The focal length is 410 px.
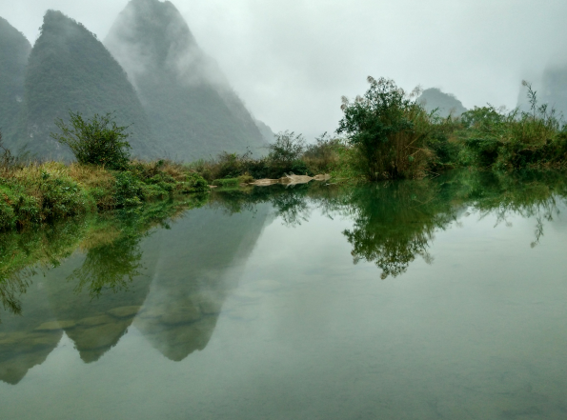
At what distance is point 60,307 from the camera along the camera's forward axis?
11.5ft

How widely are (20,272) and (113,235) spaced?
2.59 metres

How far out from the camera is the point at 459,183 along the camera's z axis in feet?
45.3

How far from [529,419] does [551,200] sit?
7.25 meters

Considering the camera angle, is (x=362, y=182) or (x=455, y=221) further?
(x=362, y=182)

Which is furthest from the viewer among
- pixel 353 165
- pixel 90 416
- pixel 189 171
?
pixel 189 171

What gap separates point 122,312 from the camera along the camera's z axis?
128 inches

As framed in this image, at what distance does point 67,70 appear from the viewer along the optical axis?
6338cm

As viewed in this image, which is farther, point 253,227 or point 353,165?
point 353,165

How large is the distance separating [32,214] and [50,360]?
8.67 meters

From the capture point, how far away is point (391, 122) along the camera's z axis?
1579cm

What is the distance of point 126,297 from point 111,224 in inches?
246

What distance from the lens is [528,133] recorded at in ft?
57.7

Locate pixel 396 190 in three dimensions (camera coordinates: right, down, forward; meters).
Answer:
(3.42, -0.60, 12.51)

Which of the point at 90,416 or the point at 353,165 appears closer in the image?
the point at 90,416

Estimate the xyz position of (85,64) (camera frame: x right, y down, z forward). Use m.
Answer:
(-33.04, -24.27, 68.62)

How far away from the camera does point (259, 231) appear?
7211 millimetres

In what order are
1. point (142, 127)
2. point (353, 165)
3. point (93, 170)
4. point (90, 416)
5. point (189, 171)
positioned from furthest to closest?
point (142, 127) > point (189, 171) > point (353, 165) > point (93, 170) > point (90, 416)

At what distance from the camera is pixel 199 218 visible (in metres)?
10.1

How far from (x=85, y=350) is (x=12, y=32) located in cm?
9604

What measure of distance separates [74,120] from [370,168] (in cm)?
1224

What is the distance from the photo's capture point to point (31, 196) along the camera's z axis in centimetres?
1002

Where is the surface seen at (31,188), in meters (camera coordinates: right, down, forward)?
(-6.44, -0.56, 10.42)
